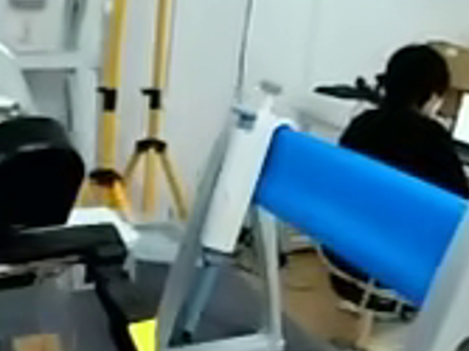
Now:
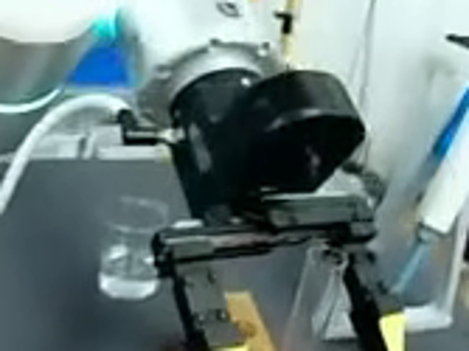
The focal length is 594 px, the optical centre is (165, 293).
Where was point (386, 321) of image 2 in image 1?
[135, 327]
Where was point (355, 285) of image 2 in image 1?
[108, 301]
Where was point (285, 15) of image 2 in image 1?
[152, 91]
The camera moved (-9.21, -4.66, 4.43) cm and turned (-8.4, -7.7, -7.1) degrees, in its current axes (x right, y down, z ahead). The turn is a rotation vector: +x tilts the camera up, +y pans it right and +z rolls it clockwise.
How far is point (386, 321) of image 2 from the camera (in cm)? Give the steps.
Same point in image 1: (135, 327)
Lens distortion: too large to triangulate
Estimated depth ~ 31.3 cm
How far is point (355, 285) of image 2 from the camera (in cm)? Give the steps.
Same point in image 1: (108, 301)
Lens distortion: too large to triangulate
Estimated depth ~ 32.9 cm
